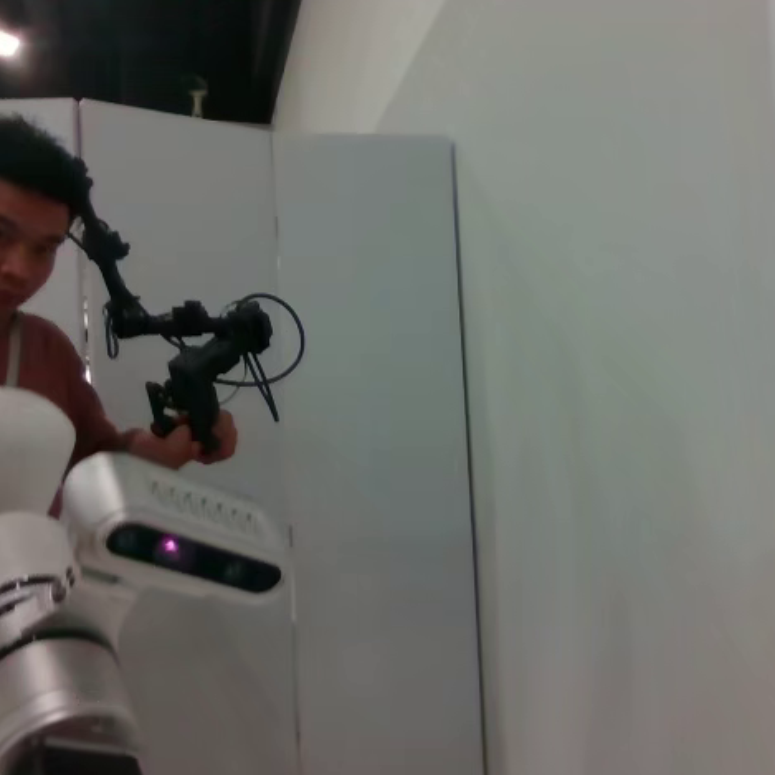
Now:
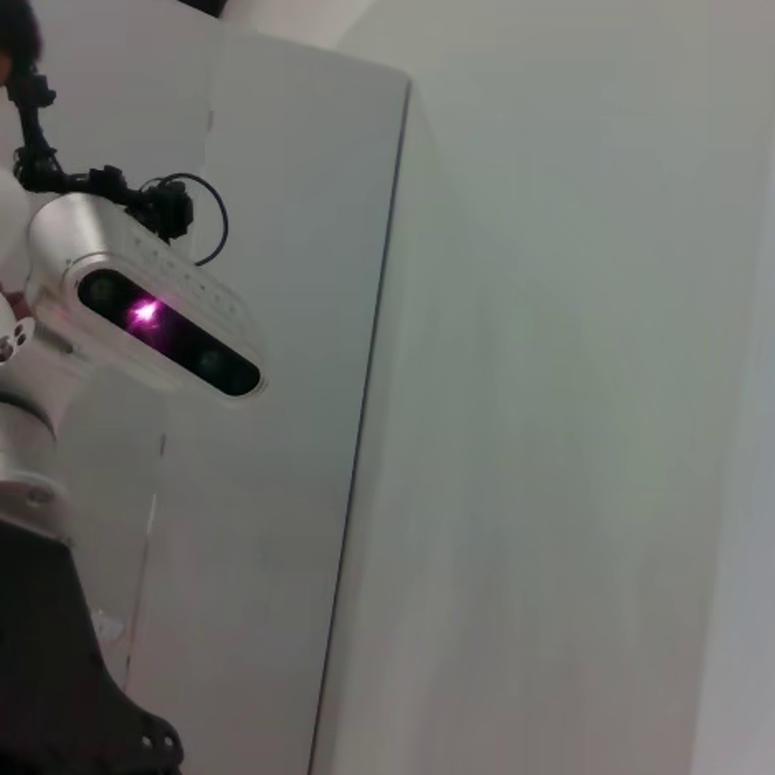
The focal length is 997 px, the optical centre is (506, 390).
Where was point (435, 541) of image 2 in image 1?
[560, 587]
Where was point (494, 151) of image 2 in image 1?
[541, 201]
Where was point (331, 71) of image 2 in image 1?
[377, 156]
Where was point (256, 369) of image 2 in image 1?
[276, 567]
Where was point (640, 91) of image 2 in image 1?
[662, 122]
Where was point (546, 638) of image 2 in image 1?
[680, 671]
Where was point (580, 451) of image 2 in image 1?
[676, 482]
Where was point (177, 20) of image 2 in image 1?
[228, 145]
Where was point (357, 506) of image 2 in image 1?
[483, 562]
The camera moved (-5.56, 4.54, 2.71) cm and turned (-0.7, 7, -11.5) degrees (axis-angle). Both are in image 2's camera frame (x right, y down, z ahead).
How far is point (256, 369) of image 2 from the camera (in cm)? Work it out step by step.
In image 1: (276, 567)
Lens distortion: small
Without the rotation = (276, 567) rotated by (0.7, -7, 11.5) degrees = (113, 497)
Parallax in x = 113 − 256 = -143 px
Pixels from centre = 113 − 506 = -393 px
Depth = (focal length × move right − pixels from centre × move ahead) ÷ parallax = (997 × (-5.56) − (-393) × 2.71) ÷ (-143) = (-5543.32 − (-1065.03)) ÷ (-143) = -4478.29 ÷ (-143) = 31.3 cm
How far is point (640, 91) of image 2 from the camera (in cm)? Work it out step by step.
In image 1: (662, 122)
Lens distortion: small
Without the rotation = (662, 122) rotated by (0.7, -7, 11.5) degrees = (591, 137)
Parallax in x = 591 − 640 = -49 px
Pixels from centre = 591 − 506 = 85 px
Depth = (focal length × move right − pixels from centre × move ahead) ÷ parallax = (997 × (-5.56) − 85 × 2.71) ÷ (-49) = (-5543.32 − 230.35) ÷ (-49) = -5773.67 ÷ (-49) = 117.8 cm
